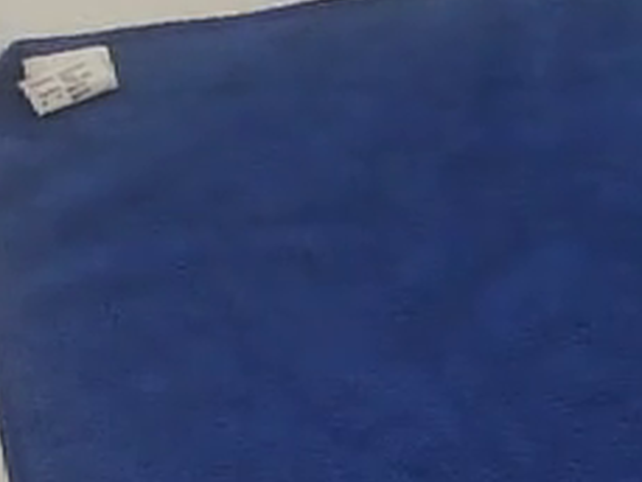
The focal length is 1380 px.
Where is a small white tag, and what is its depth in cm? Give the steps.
Pixel: (60, 79)
Edges: (21, 88), (115, 73)
Apparent span = sqrt((115 - 21)^2 + (88 - 73)^2) = 95 px
Physical span: about 2.9 cm
Depth = focal length * physical span / apparent span = 1380 * 2.9 / 95 = 42.1 cm
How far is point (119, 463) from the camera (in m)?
0.366
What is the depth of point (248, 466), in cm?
36.8
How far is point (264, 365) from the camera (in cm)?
38.3
